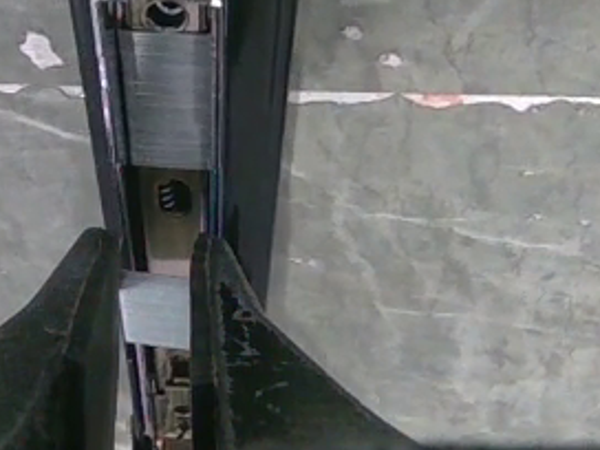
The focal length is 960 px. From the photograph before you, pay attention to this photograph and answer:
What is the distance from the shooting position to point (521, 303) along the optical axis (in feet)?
0.72

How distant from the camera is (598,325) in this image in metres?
0.23

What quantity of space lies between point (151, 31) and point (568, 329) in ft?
0.45

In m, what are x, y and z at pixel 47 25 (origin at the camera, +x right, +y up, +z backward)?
(-0.043, 0.034, -0.157)

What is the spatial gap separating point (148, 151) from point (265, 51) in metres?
0.03

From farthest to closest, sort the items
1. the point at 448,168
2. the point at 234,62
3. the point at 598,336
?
the point at 598,336
the point at 448,168
the point at 234,62

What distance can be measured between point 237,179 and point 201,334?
0.07m

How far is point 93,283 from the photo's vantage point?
0.384ft

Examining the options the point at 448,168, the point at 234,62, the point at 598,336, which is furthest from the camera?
the point at 598,336

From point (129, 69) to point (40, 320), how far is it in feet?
0.15

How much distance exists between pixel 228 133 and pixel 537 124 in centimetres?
5.7

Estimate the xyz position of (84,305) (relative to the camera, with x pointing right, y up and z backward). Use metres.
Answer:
(-0.025, -0.009, -0.107)

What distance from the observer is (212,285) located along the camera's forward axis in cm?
11.6

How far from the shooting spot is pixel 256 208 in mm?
181

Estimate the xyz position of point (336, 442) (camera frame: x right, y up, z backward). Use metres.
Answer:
(0.003, -0.016, -0.075)

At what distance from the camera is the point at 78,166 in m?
0.18

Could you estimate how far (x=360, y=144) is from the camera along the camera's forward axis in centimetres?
18.0

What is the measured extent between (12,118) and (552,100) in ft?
0.32

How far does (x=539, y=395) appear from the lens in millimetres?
251

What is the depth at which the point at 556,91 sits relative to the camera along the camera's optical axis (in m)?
0.17

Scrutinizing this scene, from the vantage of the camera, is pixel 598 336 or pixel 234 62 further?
pixel 598 336
